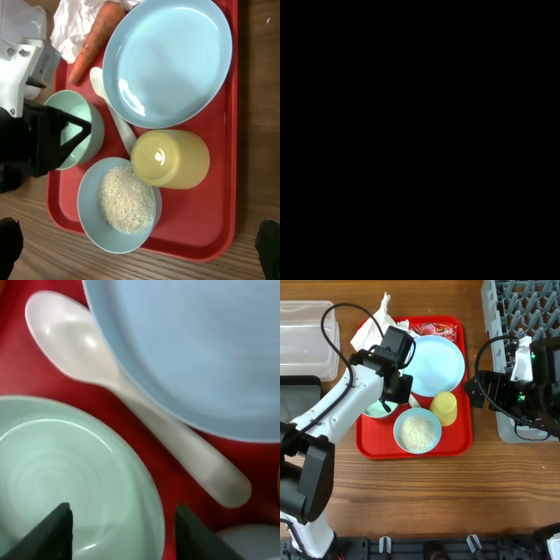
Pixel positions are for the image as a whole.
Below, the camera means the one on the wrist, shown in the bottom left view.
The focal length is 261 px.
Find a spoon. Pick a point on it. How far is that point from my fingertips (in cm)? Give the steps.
Where the fingertips would meet: pixel (122, 516), depth ≈ 9.5 cm
Spoon: pixel (133, 404), depth ≈ 13.7 cm
Forward = object depth - fingertip depth = 13.7 - 9.5 = 4.2 cm
Right of the fingertips ≈ 0.5 cm
Down from the fingertips ≈ -4.4 cm
Straight-line distance = sqrt(forward^2 + right^2 + down^2) = sqrt(4.2^2 + 0.5^2 + (-4.4)^2) = 6.1 cm
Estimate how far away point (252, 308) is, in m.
0.14
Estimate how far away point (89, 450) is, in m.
0.14
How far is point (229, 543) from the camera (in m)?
0.14
